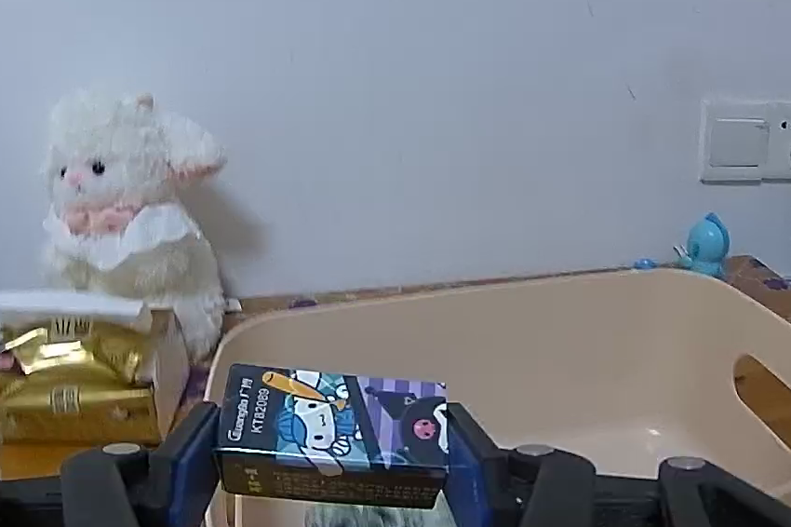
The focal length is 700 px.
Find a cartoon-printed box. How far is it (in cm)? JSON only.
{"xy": [306, 436], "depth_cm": 13.8}
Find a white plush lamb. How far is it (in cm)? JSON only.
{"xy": [120, 230], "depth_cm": 53.4}
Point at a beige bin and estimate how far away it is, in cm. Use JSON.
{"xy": [616, 369], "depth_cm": 41.0}
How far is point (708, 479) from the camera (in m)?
0.087
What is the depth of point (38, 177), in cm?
63.4
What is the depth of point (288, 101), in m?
0.625
